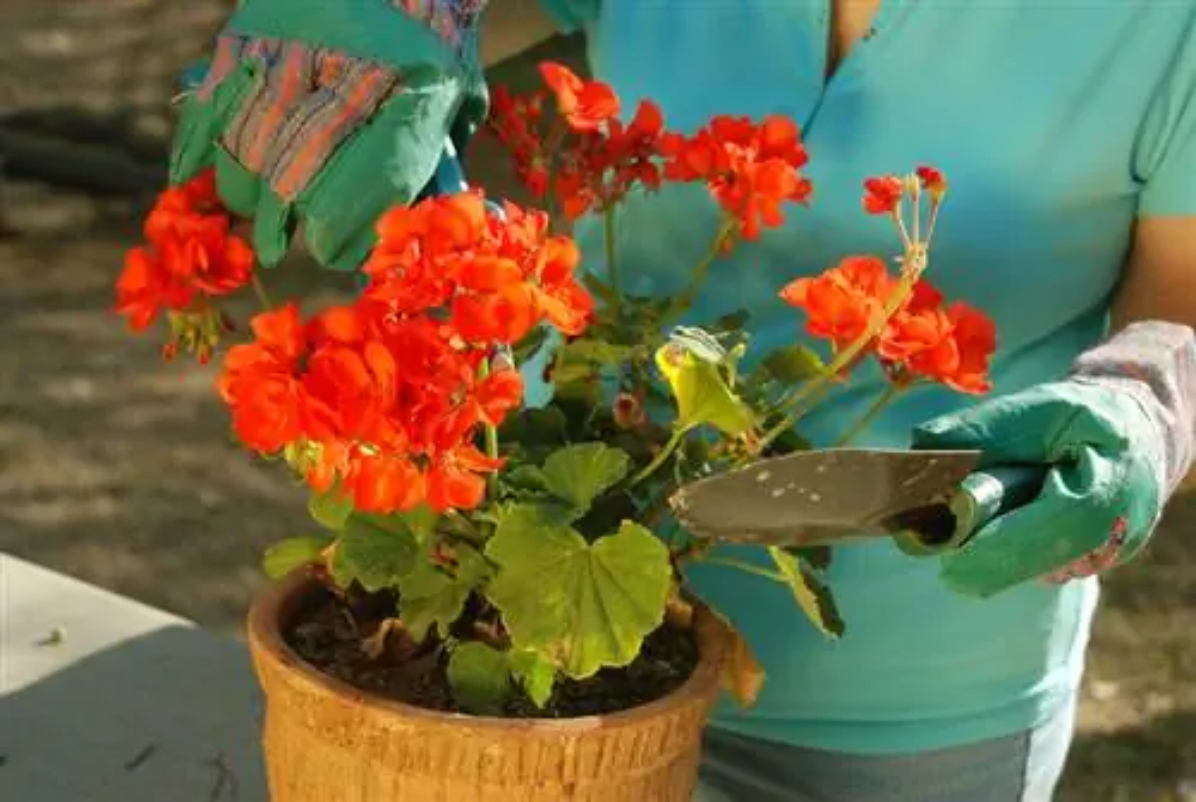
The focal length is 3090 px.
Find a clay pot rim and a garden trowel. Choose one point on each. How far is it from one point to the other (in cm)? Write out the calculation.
Clay pot rim: pixel (328, 685), depth ≈ 169.8 cm
Garden trowel: pixel (857, 496), depth ≈ 157.9 cm
Gap across the image ≈ 30.1 cm
Depth gap = 169.8 − 157.9 = 11.9 cm
Distance = √(gap across the image² + depth gap²) = √(30.1² + 11.9²) = 32.4 cm
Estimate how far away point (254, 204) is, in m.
1.767
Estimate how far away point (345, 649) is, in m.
1.798
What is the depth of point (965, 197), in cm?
190.5
